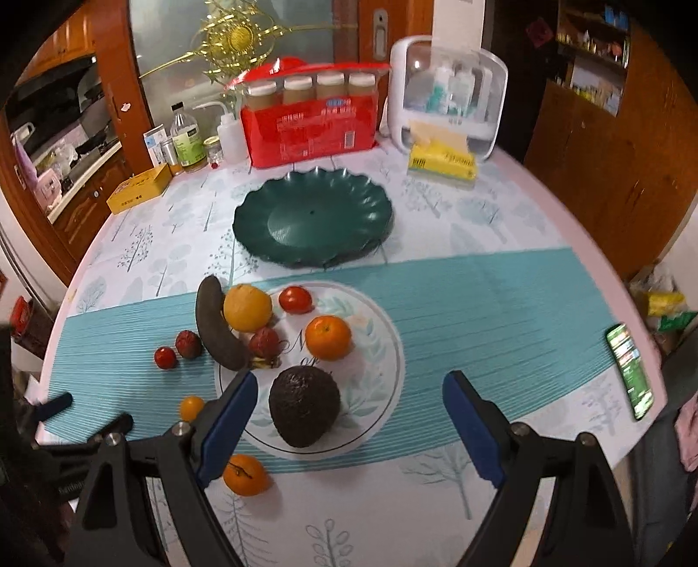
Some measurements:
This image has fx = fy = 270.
Q: distance between the white patterned plate at (384, 349) and the blackened banana at (218, 323), in inches? Number only. 7.1
distance camera the yellow box at (140, 187)
Measure in inches. Number only. 18.1
I'd like the distance from the camera to point (494, 254). Measure in inches. Number only. 14.0
Estimate the distance that separates the tomato at (295, 299) and point (146, 165). Measure in inches. Number only. 28.2
which is nearer, the large yellow-orange fruit at (248, 307) or the empty green scalloped plate at (312, 217) large yellow-orange fruit
